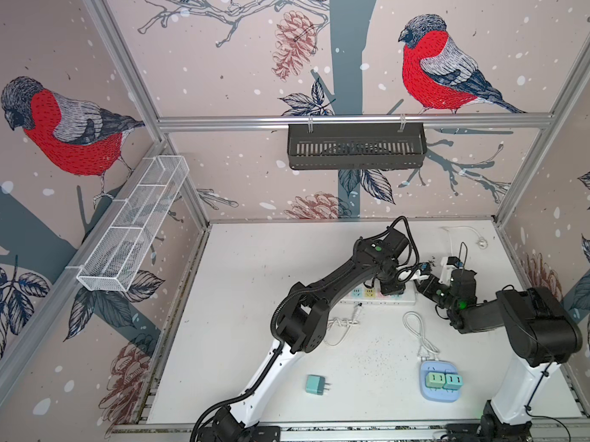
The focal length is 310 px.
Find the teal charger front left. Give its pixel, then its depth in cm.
(315, 384), 81.8 cm
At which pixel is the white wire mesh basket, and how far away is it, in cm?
(113, 267), 70.9 cm
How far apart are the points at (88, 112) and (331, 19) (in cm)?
62.3
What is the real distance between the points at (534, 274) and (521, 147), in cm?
42.9
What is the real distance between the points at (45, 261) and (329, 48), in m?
0.835
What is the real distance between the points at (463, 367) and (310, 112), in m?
0.870
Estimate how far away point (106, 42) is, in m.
0.763
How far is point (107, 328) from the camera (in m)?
0.783
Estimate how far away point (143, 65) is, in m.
0.831
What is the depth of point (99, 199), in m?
0.760
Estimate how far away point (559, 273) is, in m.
0.943
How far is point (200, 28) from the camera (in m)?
0.785
